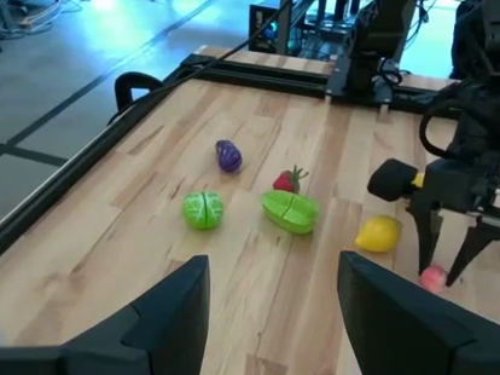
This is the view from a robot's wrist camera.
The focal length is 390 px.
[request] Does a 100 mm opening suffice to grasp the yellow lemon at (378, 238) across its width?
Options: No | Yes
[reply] Yes
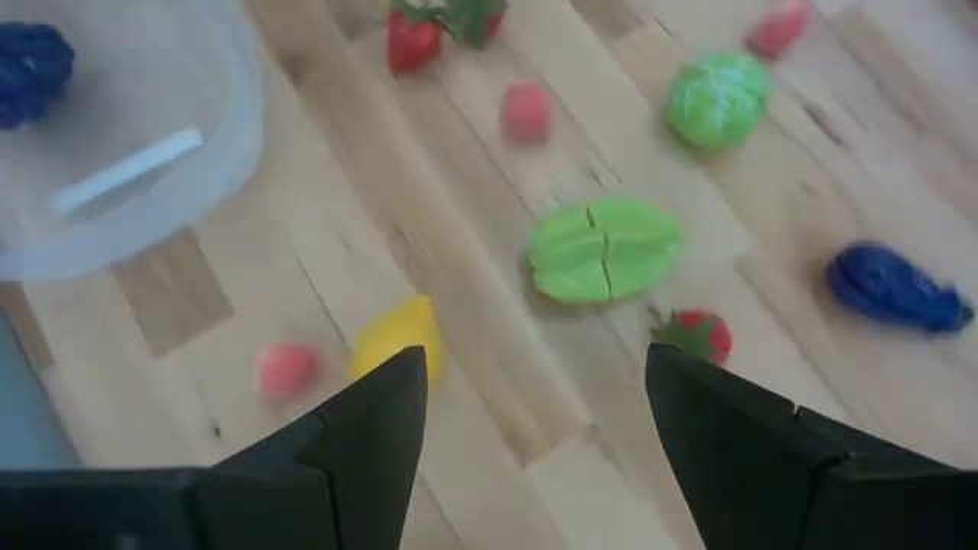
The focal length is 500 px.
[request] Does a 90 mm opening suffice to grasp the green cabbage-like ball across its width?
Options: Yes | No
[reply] Yes
